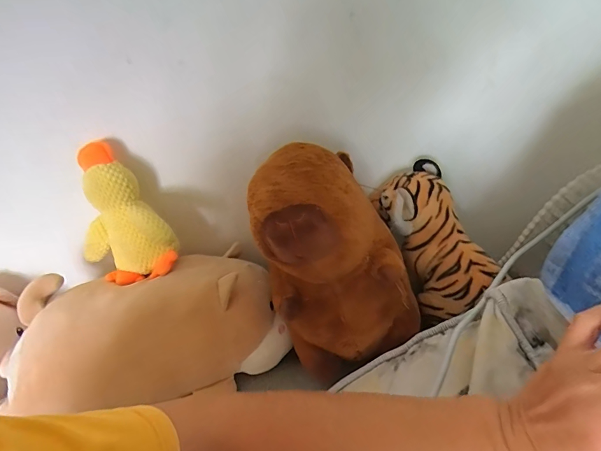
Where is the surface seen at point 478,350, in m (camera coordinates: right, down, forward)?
(0.170, 0.119, 0.347)

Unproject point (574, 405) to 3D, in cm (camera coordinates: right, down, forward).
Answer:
(16.2, 10.6, 21.5)

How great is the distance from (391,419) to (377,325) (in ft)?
0.702

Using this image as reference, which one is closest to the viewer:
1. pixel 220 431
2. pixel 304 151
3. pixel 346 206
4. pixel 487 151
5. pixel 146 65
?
pixel 220 431

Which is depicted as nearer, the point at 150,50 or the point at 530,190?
the point at 150,50

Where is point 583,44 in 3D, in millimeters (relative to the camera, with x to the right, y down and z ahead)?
(407, -261, 523)

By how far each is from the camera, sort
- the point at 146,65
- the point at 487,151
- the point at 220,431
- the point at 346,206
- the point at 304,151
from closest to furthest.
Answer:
the point at 220,431 < the point at 346,206 < the point at 304,151 < the point at 146,65 < the point at 487,151

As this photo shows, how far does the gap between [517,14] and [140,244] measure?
63.3 centimetres

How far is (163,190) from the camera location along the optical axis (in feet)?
2.010

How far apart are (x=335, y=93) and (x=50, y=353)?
2.002 feet

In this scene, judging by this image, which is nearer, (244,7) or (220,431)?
(220,431)

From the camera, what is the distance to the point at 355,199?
430mm

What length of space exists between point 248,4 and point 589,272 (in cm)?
42.9

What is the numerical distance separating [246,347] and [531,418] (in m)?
0.357

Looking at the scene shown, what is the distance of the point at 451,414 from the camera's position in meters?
0.267

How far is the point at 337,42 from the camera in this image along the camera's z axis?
0.589 meters

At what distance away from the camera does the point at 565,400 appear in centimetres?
22.3

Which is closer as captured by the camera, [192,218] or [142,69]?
[142,69]

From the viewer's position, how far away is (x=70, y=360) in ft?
1.512

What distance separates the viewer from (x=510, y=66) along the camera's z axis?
21.50 inches

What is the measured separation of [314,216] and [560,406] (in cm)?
25.1

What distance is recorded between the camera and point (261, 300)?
0.544 m

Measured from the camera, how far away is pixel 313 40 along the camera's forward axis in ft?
1.862
